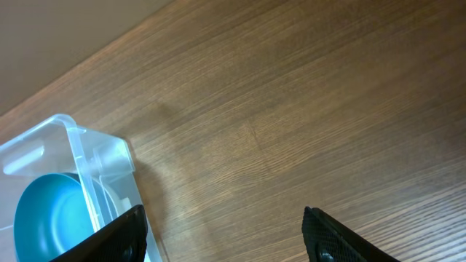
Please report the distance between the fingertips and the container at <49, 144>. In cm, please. 41.5cm
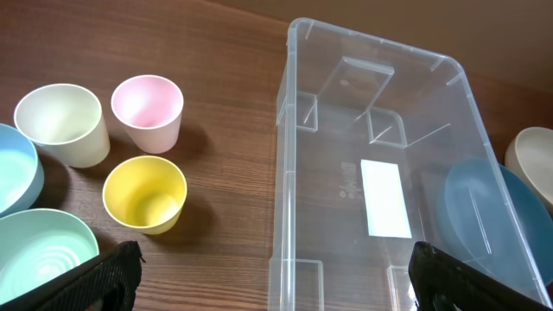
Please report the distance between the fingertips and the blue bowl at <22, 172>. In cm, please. 37.6cm
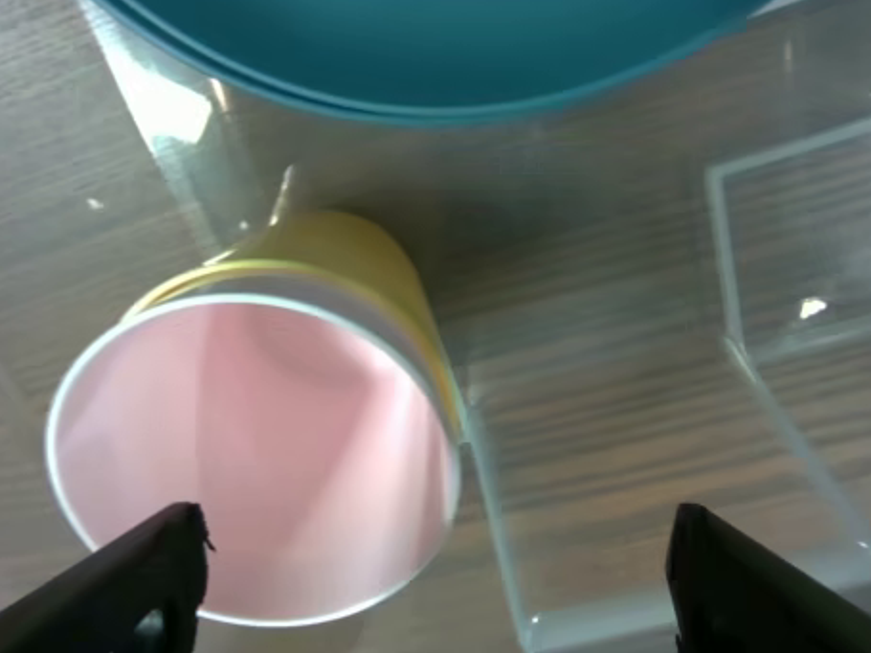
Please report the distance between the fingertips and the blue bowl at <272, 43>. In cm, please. 12.7cm
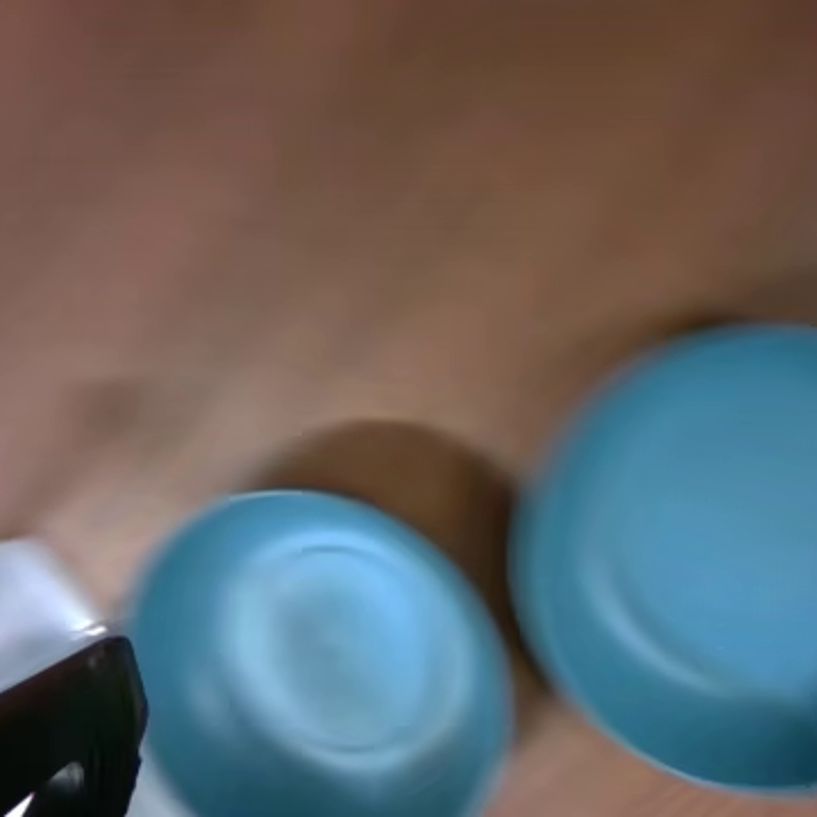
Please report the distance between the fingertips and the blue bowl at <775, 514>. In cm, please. 27.8cm
